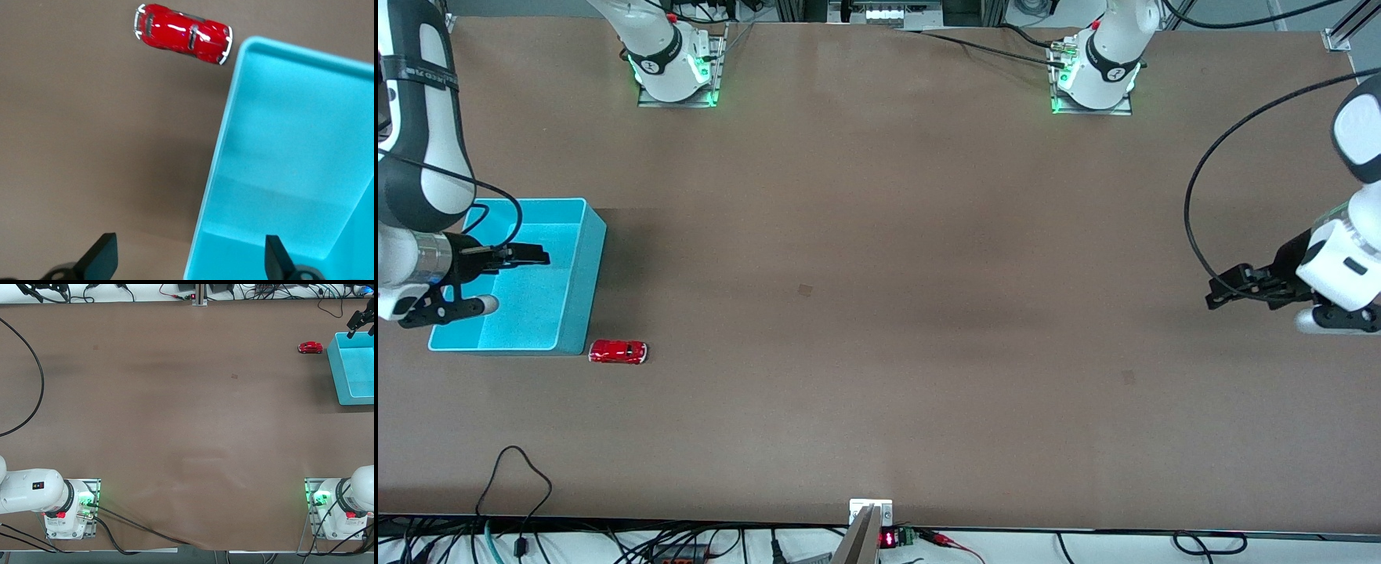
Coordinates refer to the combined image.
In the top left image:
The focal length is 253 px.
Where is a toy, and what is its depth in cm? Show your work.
Position in the image: (183, 34)
Edges: (134, 19), (230, 47)
Size in the image = sqrt((230 - 134)**2 + (47 - 19)**2) = 100 px
Actual size ~ 12.0 cm
Distance from the camera = focal length * actual size / size in the image = 253 * 12.0 / 100 = 30.4 cm
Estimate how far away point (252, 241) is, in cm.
42.8
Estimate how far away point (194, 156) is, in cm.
37.3
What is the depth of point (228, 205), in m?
0.403
